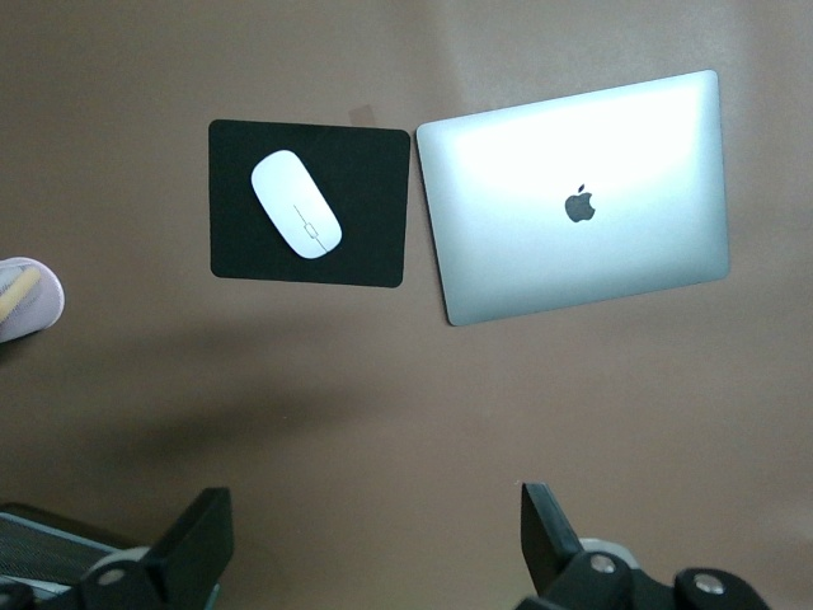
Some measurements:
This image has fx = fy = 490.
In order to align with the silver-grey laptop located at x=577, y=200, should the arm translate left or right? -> right
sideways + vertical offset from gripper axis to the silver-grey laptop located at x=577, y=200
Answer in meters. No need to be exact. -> 0.18 meters right, 0.14 meters up
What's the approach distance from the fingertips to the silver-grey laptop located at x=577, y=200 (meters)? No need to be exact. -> 0.35 meters
